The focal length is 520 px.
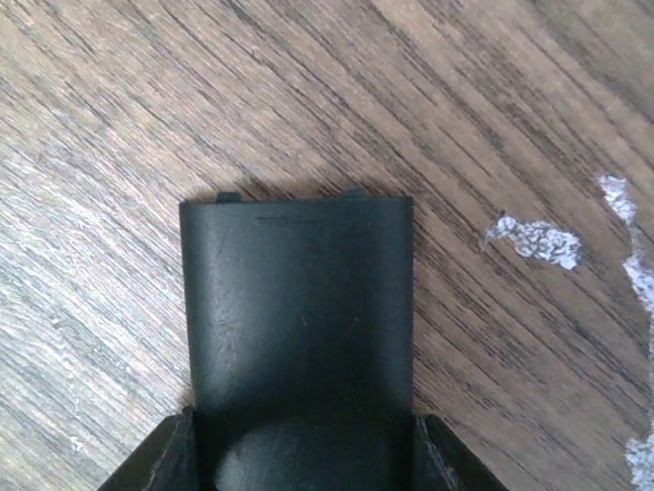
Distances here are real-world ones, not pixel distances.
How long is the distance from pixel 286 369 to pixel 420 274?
0.028 metres

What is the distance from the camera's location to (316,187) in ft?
0.287

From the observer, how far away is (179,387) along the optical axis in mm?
97

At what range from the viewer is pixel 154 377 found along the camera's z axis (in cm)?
9.6

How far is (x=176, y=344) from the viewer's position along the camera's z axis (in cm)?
9.5

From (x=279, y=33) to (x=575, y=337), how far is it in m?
0.072

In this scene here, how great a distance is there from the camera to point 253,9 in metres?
0.082

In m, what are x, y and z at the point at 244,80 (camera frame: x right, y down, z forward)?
(-0.014, -0.027, 0.084)

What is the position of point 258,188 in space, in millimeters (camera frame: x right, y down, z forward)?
(-12, -10, 88)

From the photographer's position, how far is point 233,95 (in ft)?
0.279

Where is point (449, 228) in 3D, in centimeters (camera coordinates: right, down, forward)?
(2.1, -0.3, 8.7)

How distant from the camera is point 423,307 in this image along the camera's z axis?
0.297ft

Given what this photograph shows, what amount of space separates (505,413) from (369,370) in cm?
3.0

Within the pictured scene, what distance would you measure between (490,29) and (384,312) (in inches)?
1.86

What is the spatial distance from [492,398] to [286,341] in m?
0.040

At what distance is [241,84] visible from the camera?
0.085 metres

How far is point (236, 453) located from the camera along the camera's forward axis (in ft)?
0.280
